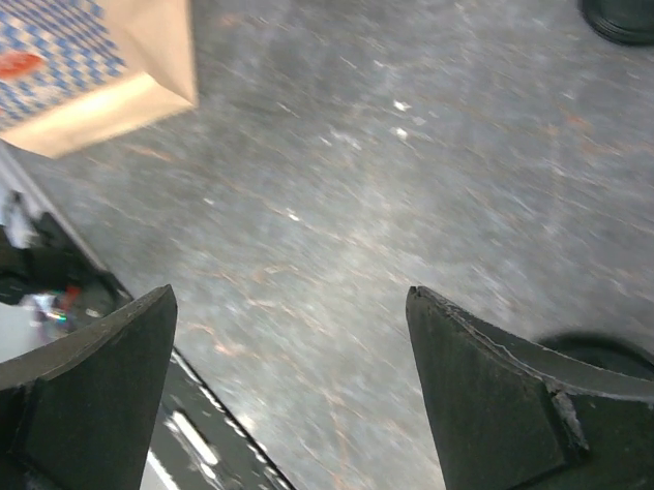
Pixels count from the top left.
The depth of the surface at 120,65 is 16.2 inches.
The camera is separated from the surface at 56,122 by 20.1 inches.
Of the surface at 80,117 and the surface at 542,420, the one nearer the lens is the surface at 542,420.
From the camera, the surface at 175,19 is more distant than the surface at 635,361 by 10.6 inches.
